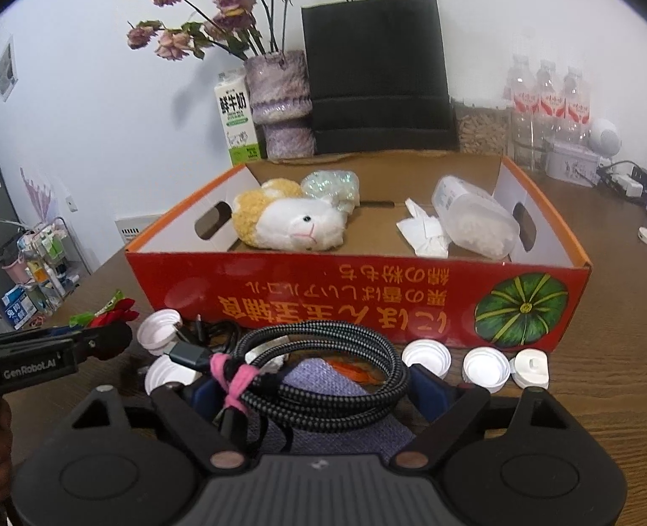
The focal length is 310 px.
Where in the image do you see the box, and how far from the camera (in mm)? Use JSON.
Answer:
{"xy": [278, 280], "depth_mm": 187}

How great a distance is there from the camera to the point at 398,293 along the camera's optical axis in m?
0.17

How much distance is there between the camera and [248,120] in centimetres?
62.7

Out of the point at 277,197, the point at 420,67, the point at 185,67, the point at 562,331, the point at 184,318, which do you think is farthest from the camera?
the point at 185,67

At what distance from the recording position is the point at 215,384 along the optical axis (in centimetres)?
10.7

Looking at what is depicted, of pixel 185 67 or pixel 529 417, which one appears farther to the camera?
pixel 185 67

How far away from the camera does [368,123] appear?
0.54 metres

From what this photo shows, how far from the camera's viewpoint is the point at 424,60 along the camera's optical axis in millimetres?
433

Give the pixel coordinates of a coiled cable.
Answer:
[320, 369]

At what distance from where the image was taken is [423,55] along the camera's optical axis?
0.43 metres

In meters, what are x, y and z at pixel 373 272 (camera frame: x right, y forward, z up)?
(0.027, 0.166, -0.005)

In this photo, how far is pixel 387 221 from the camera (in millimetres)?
343

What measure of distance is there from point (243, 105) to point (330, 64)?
216mm

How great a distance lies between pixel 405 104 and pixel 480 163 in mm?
244

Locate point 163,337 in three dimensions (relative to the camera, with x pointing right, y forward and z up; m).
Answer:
(-0.122, 0.212, -0.054)

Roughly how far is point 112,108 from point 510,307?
3.980 ft

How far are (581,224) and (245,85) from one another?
65.9cm

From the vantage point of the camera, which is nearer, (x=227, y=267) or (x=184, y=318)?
(x=227, y=267)

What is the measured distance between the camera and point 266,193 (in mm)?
309
